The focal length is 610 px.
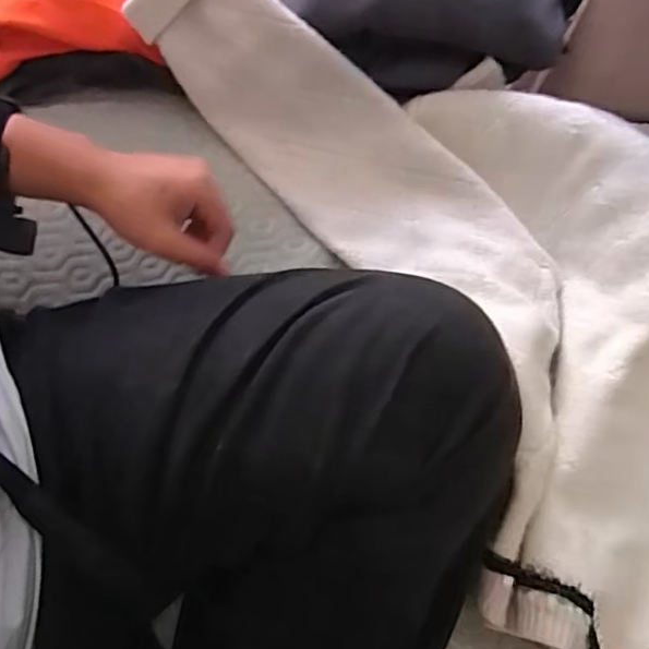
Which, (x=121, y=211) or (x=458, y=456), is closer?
(x=458, y=456)

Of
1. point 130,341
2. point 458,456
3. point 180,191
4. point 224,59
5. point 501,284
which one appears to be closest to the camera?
point 458,456

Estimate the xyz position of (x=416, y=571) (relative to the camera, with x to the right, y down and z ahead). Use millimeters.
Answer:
(56, 157, 385)

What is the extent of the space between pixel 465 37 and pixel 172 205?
303mm

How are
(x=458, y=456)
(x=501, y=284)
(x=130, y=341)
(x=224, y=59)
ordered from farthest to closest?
1. (x=224, y=59)
2. (x=501, y=284)
3. (x=130, y=341)
4. (x=458, y=456)

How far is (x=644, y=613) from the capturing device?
46.0 cm

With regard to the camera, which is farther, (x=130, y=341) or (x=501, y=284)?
(x=501, y=284)

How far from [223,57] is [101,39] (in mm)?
106

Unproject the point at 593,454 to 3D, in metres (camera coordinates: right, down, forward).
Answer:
(0.197, 0.098, 0.469)

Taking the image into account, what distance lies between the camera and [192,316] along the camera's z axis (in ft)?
1.314

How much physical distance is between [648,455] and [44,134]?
1.683 ft

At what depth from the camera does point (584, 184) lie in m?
0.553

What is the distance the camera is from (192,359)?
0.379 meters

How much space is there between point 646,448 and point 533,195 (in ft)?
0.761

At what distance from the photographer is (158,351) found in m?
0.385

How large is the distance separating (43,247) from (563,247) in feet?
1.544

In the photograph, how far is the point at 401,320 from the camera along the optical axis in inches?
14.15

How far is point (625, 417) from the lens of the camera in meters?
0.490

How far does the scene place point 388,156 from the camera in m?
0.568

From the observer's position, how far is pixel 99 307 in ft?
1.437

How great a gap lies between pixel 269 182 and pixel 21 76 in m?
0.251

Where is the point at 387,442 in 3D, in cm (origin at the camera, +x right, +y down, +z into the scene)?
(3.4, 6.8, 34.9)

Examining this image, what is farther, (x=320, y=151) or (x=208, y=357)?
(x=320, y=151)
